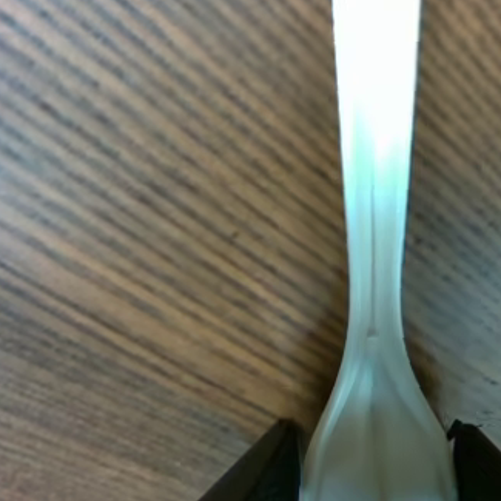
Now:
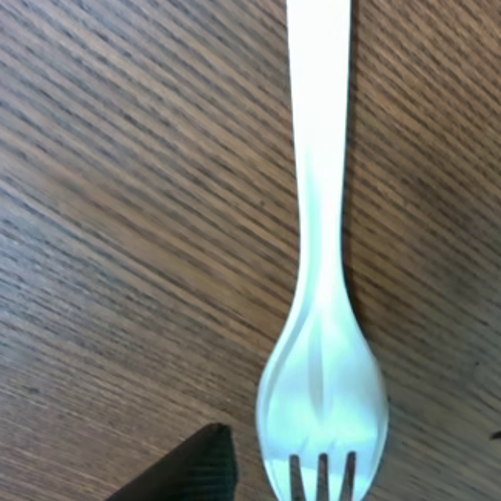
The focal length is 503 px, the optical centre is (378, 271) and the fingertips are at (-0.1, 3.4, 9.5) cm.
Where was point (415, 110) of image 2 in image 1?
[446, 128]
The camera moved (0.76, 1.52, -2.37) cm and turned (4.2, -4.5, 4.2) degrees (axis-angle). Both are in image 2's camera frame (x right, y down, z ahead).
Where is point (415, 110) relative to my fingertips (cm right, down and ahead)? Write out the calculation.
Same point in image 1: (446, 128)
Lens distortion: small
With the camera's turn undone = (446, 128) rotated by (-4.2, 4.5, -4.2) degrees = (476, 160)
Disparity in x = 476 - 415 = 61 px
Pixels from centre = 476 - 378 = 98 px
Depth = (focal length · move right - pixels from centre · move ahead) / disparity = (503 · 0.76 - 98 · (-2.37)) / 61 = (382.28 - (-232.26)) / 61 = 614.54 / 61 = 10.1 cm
Right of the camera = (x - centre x) · depth / focal length = (415 - 378) · 10.1 / 503 = 0.7 cm
Down from the camera = (y - centre y) · depth / focal length = (110 - 271) · 10.1 / 503 = -3.2 cm
Offset = (right, down, depth) - fingertips = (0.7, -3.2, 10.1) - (-0.1, 3.4, 9.5) = (0.8, -6.6, 0.6) cm
Between the fingers? no
